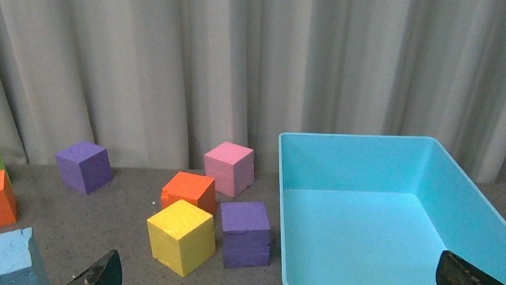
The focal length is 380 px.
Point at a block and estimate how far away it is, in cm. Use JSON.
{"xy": [180, 232], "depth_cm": 45.3}
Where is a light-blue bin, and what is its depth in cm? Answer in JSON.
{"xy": [375, 204], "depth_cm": 61.0}
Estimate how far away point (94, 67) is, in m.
0.65
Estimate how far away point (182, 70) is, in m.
0.65
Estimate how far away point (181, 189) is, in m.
0.54
